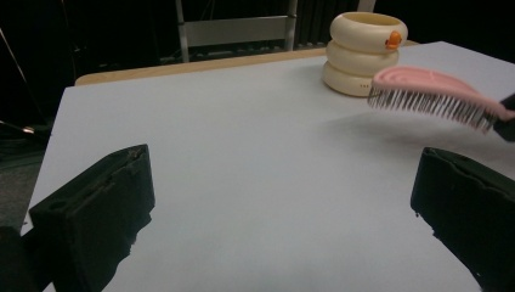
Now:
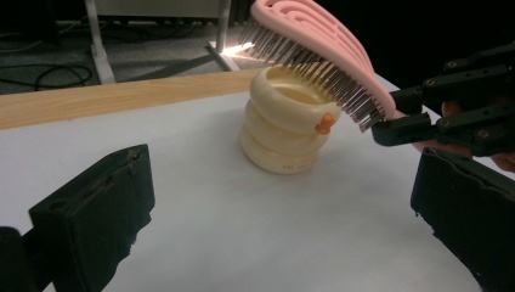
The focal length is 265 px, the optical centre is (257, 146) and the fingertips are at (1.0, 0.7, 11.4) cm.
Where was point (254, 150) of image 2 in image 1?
[334, 78]
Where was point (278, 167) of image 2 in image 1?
[356, 86]
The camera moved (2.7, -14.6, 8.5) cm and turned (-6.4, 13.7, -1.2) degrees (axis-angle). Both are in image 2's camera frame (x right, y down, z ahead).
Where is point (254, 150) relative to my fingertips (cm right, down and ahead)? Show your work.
In image 1: (334, 78)
Lens distortion: small
Without the rotation = (334, 78) rotated by (6.4, -13.7, 1.2) degrees = (272, 50)
Disparity in y = 50 - 150 = -100 px
Pixels from centre = 50 - 146 = -96 px
Depth = (focal length · move down - pixels from centre · move ahead) / disparity = (265 · (-14.6) - (-96) · 8.5) / (-100) = (-3869 - (-816)) / (-100) = -3053 / (-100) = 30.5 cm
Right of the camera = (x - centre x) · depth / focal length = (254 - 257) · 30.5 / 265 = -0.3 cm
Down from the camera = (y - centre y) · depth / focal length = (150 - 146) · 30.5 / 265 = 0.5 cm
Offset = (right, down, depth) - fingertips = (-0.3, 0.5, 30.5) - (1.0, 0.7, 11.4) = (-1.3, -0.2, 19.1) cm
Would closing now pinch that exact spot? no
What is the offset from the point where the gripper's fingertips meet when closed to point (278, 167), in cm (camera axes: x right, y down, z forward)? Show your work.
In image 1: (356, 86)
Lens distortion: small
Without the rotation = (356, 86) rotated by (6.4, -13.7, 1.2) degrees = (292, 60)
Disparity in y = 60 - 167 = -107 px
Pixels from centre = 60 - 146 = -86 px
Depth = (focal length · move down - pixels from centre · move ahead) / disparity = (265 · (-14.6) - (-86) · 8.5) / (-107) = (-3869 - (-731)) / (-107) = -3138 / (-107) = 29.3 cm
Right of the camera = (x - centre x) · depth / focal length = (278 - 257) · 29.3 / 265 = 2.3 cm
Down from the camera = (y - centre y) · depth / focal length = (167 - 146) · 29.3 / 265 = 2.3 cm
Offset = (right, down, depth) - fingertips = (2.3, 2.3, 29.3) - (1.0, 0.7, 11.4) = (1.3, 1.6, 17.9) cm
Would closing now pinch that exact spot? no
